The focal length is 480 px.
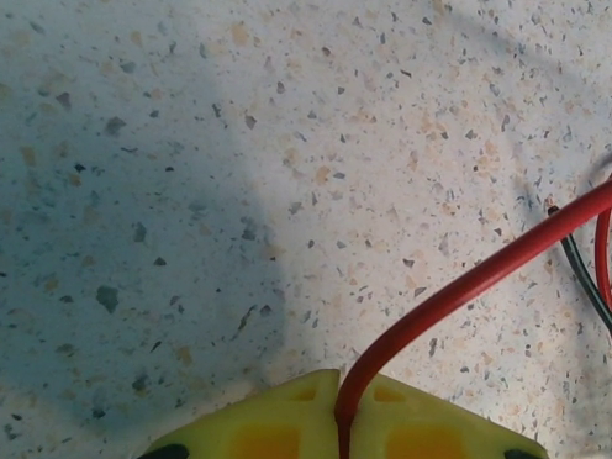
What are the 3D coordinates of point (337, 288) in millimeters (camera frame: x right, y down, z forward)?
(7, 12, 102)

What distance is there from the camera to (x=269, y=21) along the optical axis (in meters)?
0.095

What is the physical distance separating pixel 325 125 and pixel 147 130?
35 millimetres

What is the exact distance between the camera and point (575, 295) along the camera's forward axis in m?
0.139

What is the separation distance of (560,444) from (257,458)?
0.353 feet

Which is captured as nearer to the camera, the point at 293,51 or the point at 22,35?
the point at 22,35

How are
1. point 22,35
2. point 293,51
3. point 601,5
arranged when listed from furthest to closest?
point 601,5 > point 293,51 > point 22,35

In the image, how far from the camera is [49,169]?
78mm

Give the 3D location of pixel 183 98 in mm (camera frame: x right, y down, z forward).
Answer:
(-22, -24, 88)

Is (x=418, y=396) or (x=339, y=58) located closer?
(x=418, y=396)

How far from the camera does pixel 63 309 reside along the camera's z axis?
0.261 feet

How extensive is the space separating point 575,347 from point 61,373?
0.135m

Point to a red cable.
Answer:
(499,264)

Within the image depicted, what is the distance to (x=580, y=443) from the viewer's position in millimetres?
141

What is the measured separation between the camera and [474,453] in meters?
0.062

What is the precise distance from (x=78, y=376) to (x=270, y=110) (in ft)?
0.190

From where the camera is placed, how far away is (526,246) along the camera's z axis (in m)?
0.065

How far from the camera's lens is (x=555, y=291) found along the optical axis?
0.442 feet
